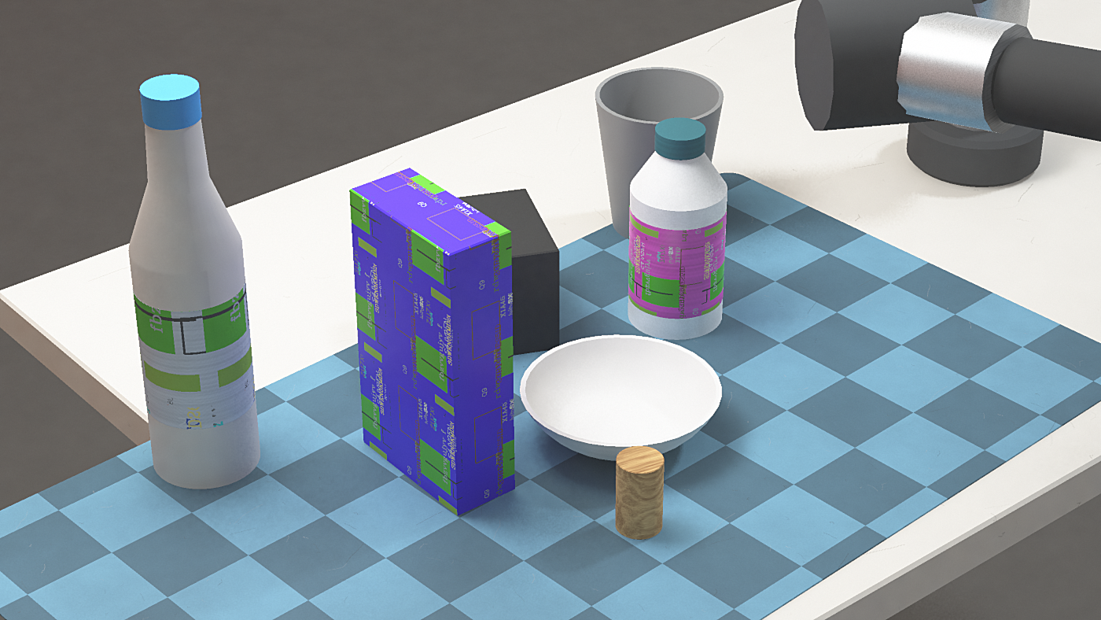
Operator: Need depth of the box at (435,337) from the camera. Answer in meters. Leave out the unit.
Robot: 1.19
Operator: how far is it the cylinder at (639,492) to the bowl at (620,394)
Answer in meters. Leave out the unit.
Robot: 0.14
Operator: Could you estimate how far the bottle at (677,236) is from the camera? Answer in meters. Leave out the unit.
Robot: 1.35
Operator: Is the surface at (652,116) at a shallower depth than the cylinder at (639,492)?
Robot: No
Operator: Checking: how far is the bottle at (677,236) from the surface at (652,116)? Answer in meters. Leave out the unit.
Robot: 0.18
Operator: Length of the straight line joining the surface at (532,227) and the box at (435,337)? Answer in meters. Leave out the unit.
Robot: 0.19
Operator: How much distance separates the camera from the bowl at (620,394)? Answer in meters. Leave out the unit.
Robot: 1.33
